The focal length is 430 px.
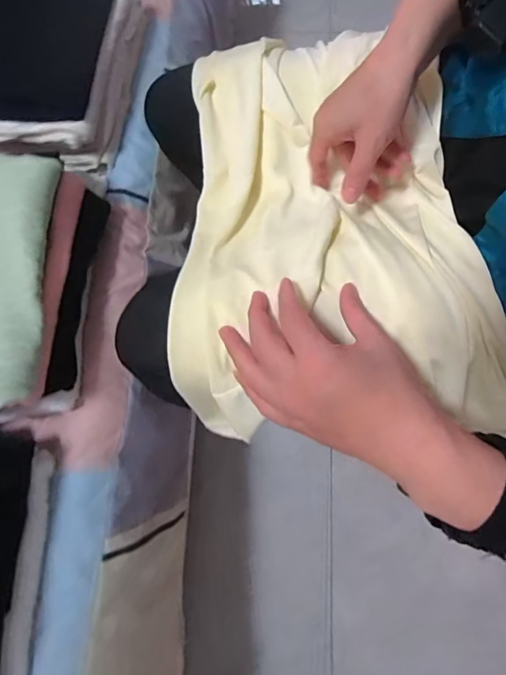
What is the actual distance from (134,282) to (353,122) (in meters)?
0.354

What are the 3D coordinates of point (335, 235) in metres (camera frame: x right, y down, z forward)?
(0.076, -0.096, 0.362)

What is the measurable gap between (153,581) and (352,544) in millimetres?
387

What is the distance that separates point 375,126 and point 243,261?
0.512 ft

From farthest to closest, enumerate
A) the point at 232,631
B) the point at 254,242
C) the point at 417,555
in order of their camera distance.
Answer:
1. the point at 232,631
2. the point at 417,555
3. the point at 254,242

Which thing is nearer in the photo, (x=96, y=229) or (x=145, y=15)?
(x=96, y=229)

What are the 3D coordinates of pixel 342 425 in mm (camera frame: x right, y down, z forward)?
(60, 48, 282)

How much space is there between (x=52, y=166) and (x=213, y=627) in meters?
0.829

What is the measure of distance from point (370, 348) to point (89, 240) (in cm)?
38.3

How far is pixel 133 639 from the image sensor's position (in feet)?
1.901

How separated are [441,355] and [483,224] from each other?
0.112 meters

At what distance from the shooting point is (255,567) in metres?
0.888

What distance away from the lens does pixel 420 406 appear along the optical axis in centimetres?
26.8

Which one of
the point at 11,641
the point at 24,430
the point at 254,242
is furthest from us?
the point at 24,430

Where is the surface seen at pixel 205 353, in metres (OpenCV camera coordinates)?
(-0.031, 0.003, 0.358)

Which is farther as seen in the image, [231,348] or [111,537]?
[111,537]

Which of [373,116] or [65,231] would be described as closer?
[373,116]

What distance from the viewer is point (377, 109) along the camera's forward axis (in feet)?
0.920

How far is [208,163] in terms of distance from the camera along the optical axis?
40.4 cm

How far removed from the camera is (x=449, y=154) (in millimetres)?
324

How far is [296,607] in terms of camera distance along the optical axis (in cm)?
86.2

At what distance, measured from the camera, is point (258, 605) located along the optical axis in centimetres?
87.2

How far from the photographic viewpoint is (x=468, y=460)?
25.6 centimetres
